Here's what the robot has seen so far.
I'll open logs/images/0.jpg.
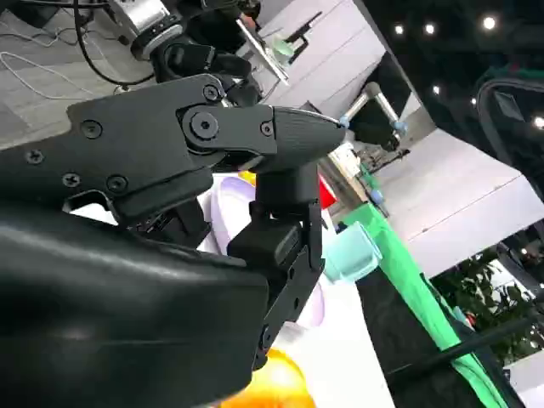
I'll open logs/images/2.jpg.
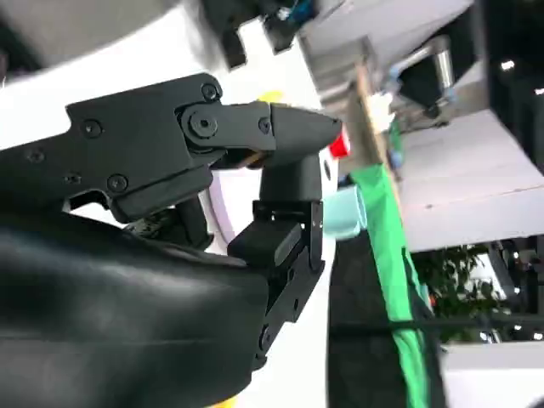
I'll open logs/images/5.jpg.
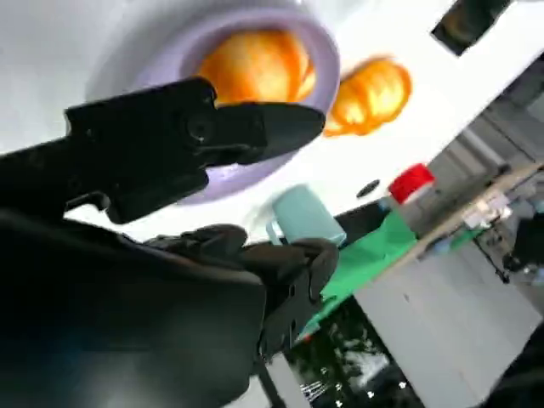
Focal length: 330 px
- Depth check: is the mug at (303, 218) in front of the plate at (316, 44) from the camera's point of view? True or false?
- False
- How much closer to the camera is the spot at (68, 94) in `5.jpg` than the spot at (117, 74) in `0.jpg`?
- 5.6 ft
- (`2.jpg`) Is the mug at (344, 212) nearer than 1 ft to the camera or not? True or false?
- False
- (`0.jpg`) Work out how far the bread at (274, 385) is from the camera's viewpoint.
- Around 0.7 ft
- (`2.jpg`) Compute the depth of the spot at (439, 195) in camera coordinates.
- Around 8.3 ft
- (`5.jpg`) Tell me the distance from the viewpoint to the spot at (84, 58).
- Around 0.6 ft
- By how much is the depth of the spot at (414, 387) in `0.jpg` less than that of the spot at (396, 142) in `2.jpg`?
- 5.5 ft
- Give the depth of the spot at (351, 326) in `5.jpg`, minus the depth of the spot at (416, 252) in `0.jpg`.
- 5.5 ft
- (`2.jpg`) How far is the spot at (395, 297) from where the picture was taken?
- Around 2.8 ft
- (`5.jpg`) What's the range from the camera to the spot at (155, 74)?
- Around 0.7 ft
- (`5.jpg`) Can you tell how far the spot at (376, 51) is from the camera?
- Around 1.0 ft
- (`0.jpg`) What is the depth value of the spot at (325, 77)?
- Around 8.9 ft
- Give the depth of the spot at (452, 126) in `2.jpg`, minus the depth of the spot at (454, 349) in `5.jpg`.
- 2.5 ft
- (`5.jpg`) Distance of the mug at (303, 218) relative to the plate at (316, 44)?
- Around 0.8 ft
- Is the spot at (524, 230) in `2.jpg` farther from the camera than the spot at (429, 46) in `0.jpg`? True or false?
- False
